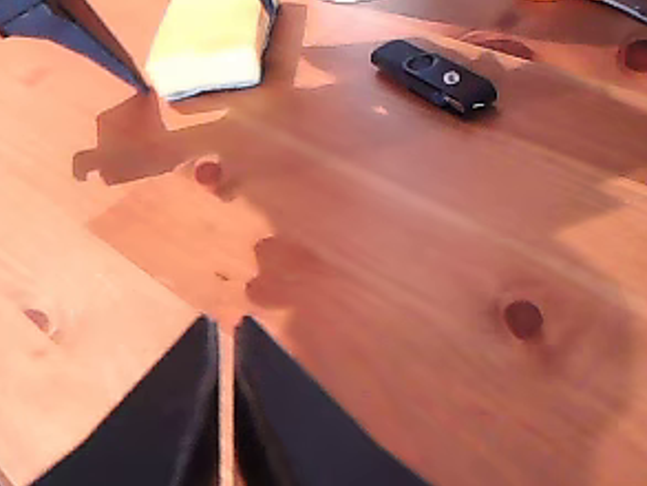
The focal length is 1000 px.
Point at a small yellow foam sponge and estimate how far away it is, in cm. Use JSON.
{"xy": [210, 38], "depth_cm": 49.3}
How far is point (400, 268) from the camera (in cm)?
36.2
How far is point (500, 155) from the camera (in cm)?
39.7
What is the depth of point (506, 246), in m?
0.356
